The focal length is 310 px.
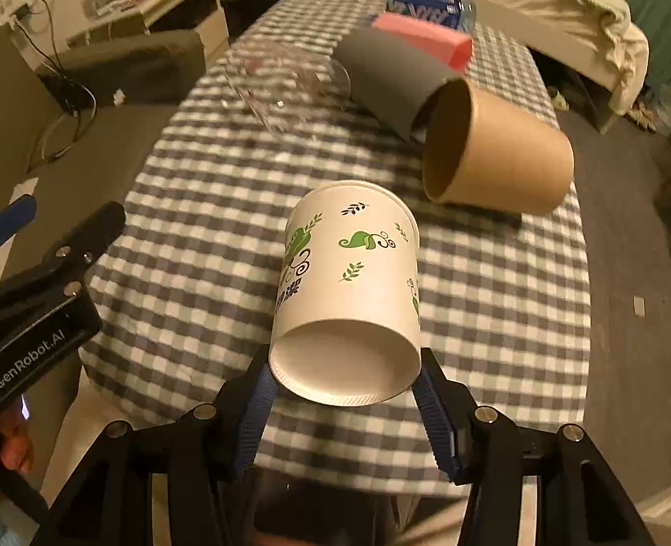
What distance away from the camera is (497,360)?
0.182 metres

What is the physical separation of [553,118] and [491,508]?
391 mm

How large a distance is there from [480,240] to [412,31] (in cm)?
21.1

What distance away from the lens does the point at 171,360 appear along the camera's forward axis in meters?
0.179

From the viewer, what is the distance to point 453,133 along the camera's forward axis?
0.201 m

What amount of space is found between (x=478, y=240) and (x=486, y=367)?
9.1 cm

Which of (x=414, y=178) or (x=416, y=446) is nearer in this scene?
(x=416, y=446)

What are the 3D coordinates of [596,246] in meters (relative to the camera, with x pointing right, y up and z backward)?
(0.912, 0.091, -0.808)

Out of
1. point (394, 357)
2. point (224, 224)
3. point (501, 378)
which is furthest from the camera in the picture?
point (224, 224)

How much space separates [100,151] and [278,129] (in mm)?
552

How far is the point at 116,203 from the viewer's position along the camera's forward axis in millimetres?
124

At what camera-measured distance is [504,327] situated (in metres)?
0.190

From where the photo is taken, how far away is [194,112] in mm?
251

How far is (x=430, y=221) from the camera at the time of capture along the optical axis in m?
0.216

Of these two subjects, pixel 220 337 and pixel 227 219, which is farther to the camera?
pixel 227 219

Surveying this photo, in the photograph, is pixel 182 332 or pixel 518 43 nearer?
pixel 182 332

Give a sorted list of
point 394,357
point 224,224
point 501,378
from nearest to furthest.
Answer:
1. point 394,357
2. point 501,378
3. point 224,224

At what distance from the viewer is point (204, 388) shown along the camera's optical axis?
17.4 cm

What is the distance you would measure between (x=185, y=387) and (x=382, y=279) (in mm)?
150

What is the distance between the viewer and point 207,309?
191 millimetres

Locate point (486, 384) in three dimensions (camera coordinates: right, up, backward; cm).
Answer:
(9.8, -7.3, -17.7)

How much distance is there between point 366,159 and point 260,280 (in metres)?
0.123

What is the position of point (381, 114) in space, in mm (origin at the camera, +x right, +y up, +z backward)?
(35, 122, -216)
